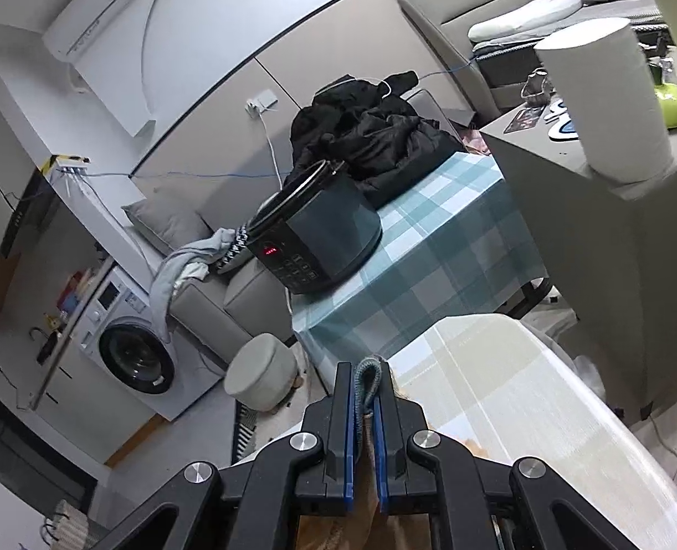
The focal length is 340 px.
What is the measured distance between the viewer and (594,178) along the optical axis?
0.246 m

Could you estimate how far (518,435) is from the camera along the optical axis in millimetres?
190

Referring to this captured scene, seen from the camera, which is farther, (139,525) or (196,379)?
(196,379)

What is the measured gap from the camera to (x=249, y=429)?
51.86 inches

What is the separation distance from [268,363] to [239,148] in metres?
1.404

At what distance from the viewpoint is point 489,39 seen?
1484 mm

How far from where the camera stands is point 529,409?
0.650ft

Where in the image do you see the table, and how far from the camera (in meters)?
[521,407], 0.204 meters

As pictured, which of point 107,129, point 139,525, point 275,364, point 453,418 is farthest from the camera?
point 107,129

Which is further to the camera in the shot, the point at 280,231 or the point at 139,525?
the point at 280,231

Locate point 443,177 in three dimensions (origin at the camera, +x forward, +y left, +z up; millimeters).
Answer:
(846, -276, 261)

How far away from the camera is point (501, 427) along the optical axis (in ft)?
0.669

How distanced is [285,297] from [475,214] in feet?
3.152

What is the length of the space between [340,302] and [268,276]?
29.54 inches

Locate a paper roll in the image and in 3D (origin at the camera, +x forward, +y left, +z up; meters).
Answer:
[605, 96], at (0.173, -0.202, 0.142)

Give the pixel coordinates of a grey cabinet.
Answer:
(648,218)

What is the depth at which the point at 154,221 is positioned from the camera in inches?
65.52

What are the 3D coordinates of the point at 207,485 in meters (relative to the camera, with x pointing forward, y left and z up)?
(0.061, 0.030, -0.047)

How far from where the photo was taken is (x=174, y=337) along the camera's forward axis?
168.4cm

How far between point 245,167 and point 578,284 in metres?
1.958
